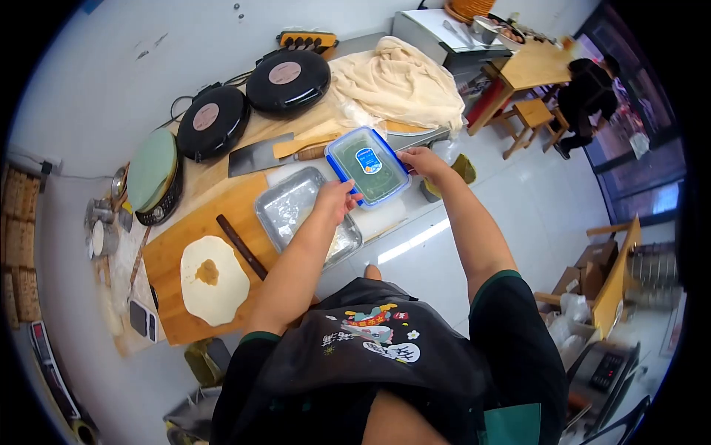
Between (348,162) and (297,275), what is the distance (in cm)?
35.6

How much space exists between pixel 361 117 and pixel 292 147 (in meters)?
0.231

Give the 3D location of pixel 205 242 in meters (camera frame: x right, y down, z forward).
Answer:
(-0.414, 0.028, 0.580)

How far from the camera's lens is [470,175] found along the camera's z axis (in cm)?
116.0

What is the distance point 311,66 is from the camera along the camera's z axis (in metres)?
0.556

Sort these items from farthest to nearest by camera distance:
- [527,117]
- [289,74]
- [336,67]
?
1. [527,117]
2. [336,67]
3. [289,74]

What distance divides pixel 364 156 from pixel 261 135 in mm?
344

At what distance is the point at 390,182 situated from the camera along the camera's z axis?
0.581 meters

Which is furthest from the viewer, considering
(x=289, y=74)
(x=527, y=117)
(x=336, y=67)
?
(x=527, y=117)

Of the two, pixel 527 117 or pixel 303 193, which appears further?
pixel 527 117

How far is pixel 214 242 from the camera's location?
575mm

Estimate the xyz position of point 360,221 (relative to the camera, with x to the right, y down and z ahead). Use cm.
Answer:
(3.5, -2.9, 55.5)

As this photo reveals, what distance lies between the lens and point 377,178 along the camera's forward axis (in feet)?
1.908

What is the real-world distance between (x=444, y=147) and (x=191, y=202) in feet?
3.207

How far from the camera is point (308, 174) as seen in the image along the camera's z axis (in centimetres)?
60.1

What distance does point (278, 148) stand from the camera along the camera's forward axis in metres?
0.613

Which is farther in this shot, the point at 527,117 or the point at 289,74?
the point at 527,117

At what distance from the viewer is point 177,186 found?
580mm

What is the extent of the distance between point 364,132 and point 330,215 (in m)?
0.281

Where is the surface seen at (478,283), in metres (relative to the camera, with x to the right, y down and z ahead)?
(0.217, 0.082, 0.322)

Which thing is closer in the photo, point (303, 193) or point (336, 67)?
point (303, 193)

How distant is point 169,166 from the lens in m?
0.537

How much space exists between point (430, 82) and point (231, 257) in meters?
0.879
